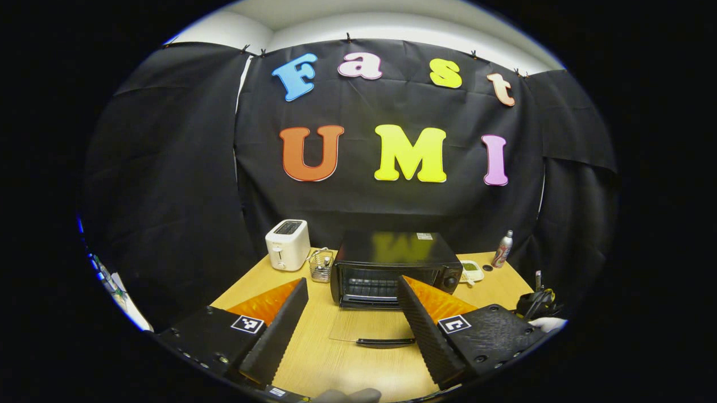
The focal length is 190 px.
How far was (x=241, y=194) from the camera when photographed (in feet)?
2.582

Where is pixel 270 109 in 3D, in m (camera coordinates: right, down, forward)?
(-0.433, -0.522, 0.714)

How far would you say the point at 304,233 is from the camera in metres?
0.672

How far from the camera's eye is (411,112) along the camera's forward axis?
2.316 feet

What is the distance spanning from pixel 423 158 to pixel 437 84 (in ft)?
1.532

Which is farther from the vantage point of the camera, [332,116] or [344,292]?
[332,116]

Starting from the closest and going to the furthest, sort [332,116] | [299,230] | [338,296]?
1. [338,296]
2. [299,230]
3. [332,116]

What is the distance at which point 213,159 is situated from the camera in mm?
594

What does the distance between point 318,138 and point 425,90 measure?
581 mm

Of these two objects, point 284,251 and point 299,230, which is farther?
point 299,230

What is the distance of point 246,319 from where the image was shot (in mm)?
60

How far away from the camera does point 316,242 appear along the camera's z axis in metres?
0.849

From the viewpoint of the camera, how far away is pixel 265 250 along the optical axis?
0.899 meters

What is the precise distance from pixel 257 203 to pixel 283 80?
0.748 m

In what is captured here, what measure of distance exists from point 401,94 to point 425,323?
897mm

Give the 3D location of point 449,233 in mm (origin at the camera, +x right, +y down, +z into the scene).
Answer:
(448, 175, 796)

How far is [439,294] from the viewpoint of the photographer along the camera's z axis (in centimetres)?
10.5

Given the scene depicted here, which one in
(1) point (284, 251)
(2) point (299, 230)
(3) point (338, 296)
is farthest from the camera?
(2) point (299, 230)

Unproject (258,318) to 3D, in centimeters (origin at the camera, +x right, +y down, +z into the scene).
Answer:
(-5.6, 7.4, 6.9)

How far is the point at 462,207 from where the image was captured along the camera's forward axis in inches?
30.10

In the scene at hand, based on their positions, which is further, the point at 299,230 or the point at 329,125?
the point at 329,125

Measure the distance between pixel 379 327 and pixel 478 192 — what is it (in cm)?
77.2

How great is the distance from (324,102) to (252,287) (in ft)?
2.964
